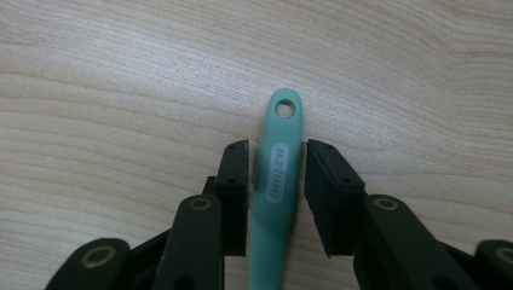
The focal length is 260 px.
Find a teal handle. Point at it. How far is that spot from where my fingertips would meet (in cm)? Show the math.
Where the fingertips would meet: pixel (276, 160), depth ≈ 11.2 cm
Teal handle: pixel (282, 135), depth ≈ 9.0 cm
Ahead = object depth - fingertip depth = 9.0 - 11.2 = -2.2 cm
Right of the fingertips ≈ 0.0 cm
Down from the fingertips ≈ -1.0 cm
Straight-line distance = √(ahead² + right² + down²) = √((-2.2)² + 0.0² + (-1.0)²) = 2.4 cm
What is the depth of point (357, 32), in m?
0.110
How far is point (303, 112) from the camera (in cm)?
11.0
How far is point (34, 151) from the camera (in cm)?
11.8
